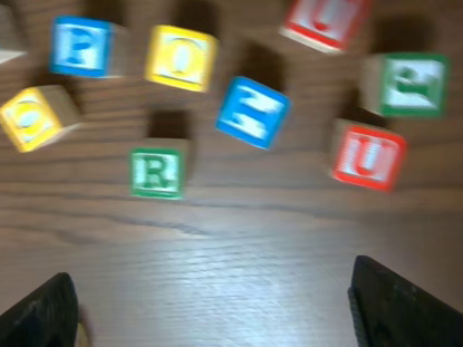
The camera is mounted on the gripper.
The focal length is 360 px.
1. If this photo were printed on thin paper and viewed through the back against a light, would the yellowish cube @ x=39, y=115 appear to the right or left of the green-lettered cube @ x=403, y=80?
right
2. Which way does the yellowish cube @ x=39, y=115 slide in the picture if it's pulled away from the green-lettered cube @ x=403, y=80, right or left?
left
